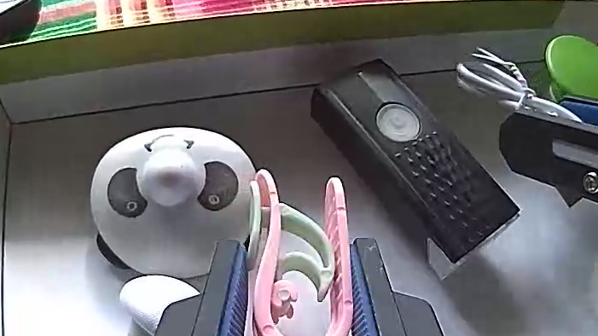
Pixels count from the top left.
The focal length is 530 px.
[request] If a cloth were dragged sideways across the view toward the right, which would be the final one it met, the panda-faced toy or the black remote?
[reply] The black remote
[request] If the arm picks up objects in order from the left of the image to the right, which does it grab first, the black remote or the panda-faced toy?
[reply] The panda-faced toy
